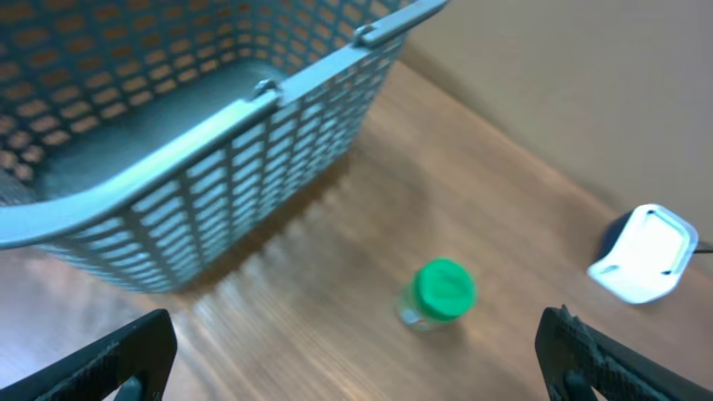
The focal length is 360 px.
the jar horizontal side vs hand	Right
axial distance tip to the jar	231 mm
